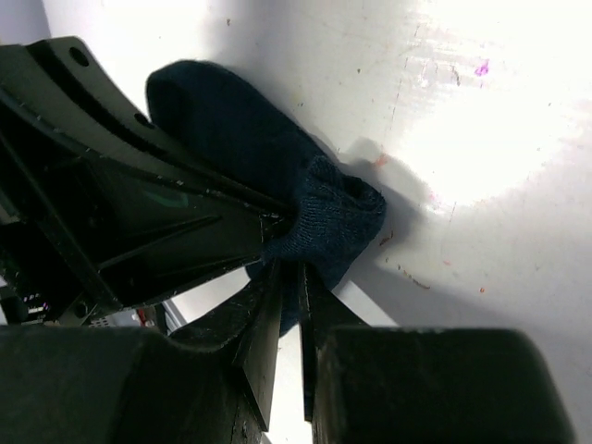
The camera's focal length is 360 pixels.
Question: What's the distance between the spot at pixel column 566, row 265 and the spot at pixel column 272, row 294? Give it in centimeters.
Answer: About 8.0 cm

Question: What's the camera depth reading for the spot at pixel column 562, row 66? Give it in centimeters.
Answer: About 7.7 cm

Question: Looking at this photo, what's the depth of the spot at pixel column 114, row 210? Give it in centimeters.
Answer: About 14.0 cm

